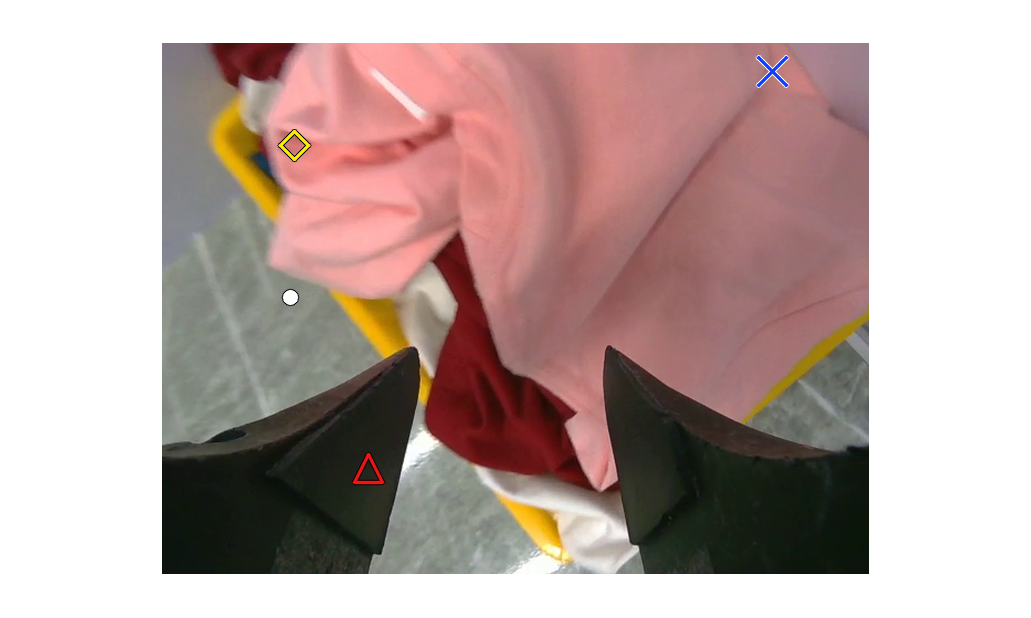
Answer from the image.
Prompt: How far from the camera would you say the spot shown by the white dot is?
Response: 35.0 cm.

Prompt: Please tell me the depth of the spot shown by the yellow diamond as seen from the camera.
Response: 17.8 cm.

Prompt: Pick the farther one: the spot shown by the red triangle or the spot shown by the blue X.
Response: The spot shown by the blue X.

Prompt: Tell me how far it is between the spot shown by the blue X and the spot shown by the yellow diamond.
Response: 22.0 cm.

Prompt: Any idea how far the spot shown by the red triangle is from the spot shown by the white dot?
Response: 29.5 cm.

